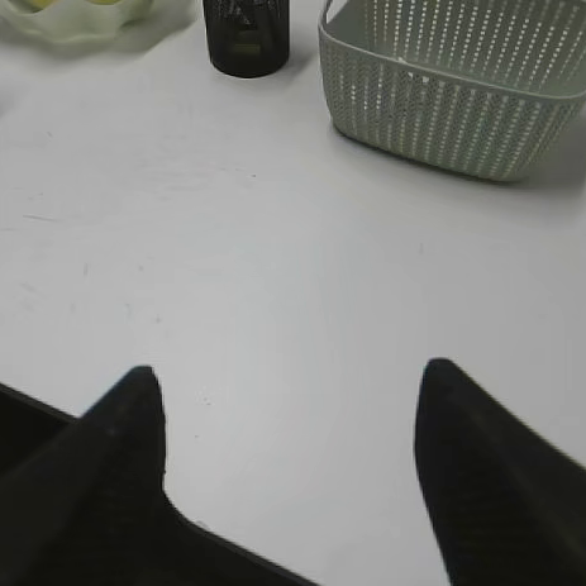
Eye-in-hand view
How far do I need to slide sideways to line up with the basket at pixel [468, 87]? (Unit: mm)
Right: 126 mm.

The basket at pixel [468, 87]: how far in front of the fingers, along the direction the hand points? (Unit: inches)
13.2 in.

